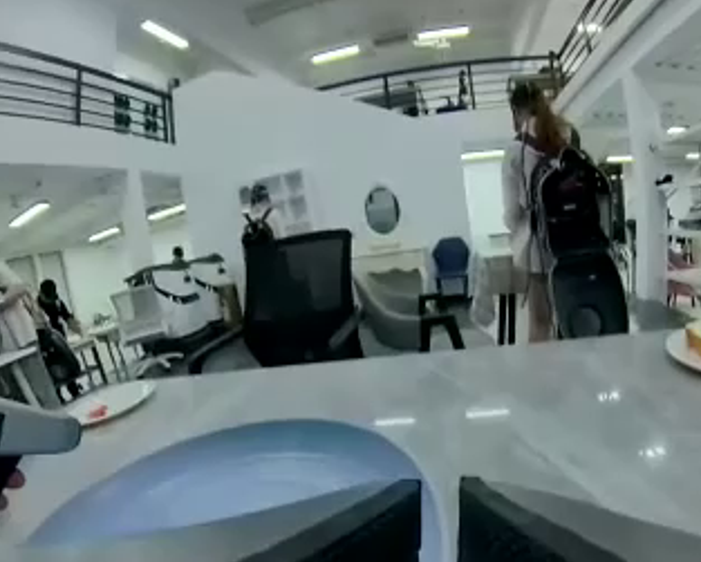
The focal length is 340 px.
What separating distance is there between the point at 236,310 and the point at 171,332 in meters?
0.879

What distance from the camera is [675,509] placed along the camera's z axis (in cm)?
10.9

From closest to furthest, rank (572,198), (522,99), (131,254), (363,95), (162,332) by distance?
(572,198)
(522,99)
(162,332)
(131,254)
(363,95)

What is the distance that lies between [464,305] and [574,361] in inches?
130.61

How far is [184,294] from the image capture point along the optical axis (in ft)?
12.170

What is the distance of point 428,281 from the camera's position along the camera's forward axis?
12.244 feet

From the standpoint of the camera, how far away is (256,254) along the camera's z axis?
4.795 feet

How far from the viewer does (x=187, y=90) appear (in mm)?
4459

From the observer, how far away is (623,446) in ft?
0.578

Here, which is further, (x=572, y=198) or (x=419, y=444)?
(x=572, y=198)

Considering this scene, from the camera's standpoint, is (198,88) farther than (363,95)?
No

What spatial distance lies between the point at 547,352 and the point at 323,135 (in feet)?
13.665

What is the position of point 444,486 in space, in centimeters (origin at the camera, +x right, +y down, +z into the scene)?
(5.9, 14.3, 20.2)

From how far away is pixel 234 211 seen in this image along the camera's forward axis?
430.1cm

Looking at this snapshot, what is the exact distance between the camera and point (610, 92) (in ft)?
9.224

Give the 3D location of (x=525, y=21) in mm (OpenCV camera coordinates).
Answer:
(3003, -5162, 5151)

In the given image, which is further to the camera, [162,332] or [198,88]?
[198,88]

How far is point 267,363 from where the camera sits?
1366 mm

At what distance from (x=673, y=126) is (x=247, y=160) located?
585.7cm

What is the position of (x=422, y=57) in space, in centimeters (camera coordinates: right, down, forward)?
(129.6, -485.0, 657.1)

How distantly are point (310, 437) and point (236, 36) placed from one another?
750.3cm

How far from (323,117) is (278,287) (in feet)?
10.941

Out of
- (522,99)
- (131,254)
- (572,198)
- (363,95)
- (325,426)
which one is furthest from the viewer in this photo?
(363,95)
